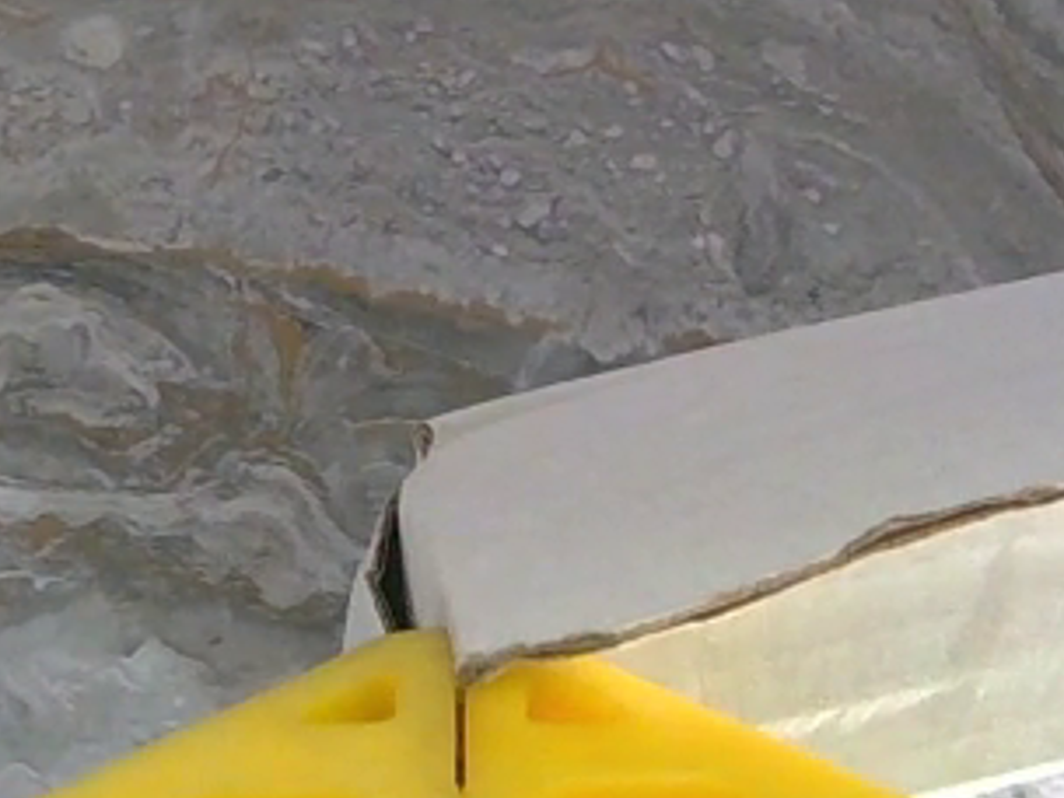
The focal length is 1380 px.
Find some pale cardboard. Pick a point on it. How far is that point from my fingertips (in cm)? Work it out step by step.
Where the fingertips would meet: at (449, 718), depth ≈ 9.3 cm
Pale cardboard: at (978, 540), depth ≈ 9.2 cm
Forward = object depth - fingertip depth = 9.2 - 9.3 = -0.1 cm
Right of the fingertips ≈ 3.6 cm
Down from the fingertips ≈ -1.2 cm
Total distance = sqrt(forward^2 + right^2 + down^2) = sqrt((-0.1)^2 + 3.6^2 + (-1.2)^2) = 3.8 cm
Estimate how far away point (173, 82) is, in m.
0.242
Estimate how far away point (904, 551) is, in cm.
9.2
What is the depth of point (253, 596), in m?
0.219
